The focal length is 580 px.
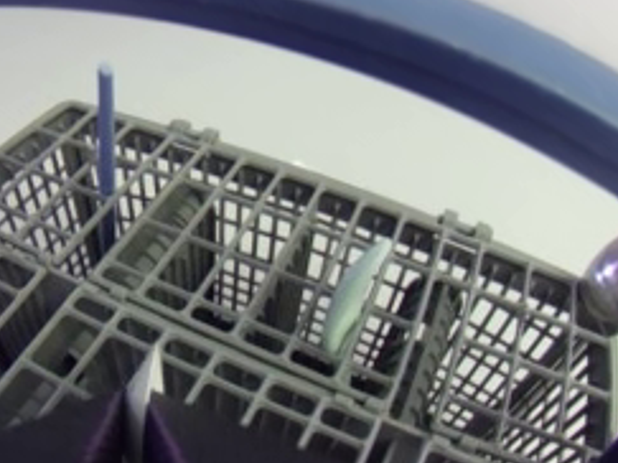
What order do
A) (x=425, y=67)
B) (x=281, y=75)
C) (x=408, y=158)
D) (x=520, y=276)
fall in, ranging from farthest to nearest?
(x=281, y=75)
(x=408, y=158)
(x=520, y=276)
(x=425, y=67)

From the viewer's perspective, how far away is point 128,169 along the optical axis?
190 mm

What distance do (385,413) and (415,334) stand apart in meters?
0.03

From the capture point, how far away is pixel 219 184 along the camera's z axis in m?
0.19

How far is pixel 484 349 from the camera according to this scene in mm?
156

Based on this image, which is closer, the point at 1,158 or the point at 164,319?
the point at 164,319

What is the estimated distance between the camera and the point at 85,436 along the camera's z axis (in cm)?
6.9

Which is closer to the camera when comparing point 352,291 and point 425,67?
point 425,67

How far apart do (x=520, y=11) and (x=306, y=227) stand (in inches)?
21.21

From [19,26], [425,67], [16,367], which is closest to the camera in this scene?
[425,67]

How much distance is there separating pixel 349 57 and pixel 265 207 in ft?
0.38

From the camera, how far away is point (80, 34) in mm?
487

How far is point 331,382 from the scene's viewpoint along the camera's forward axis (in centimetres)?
13.8

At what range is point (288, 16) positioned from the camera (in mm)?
67

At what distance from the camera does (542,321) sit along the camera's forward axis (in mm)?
163

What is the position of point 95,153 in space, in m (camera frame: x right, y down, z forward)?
(-0.073, -0.028, 0.190)

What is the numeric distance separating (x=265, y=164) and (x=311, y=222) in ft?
0.09

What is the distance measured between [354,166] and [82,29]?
0.30m

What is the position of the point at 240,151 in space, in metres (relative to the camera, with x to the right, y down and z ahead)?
(-0.023, -0.027, 0.195)

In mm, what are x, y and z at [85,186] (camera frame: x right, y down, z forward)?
(-74, -15, 182)

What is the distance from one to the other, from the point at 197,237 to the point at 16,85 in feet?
1.13

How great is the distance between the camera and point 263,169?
0.19 m
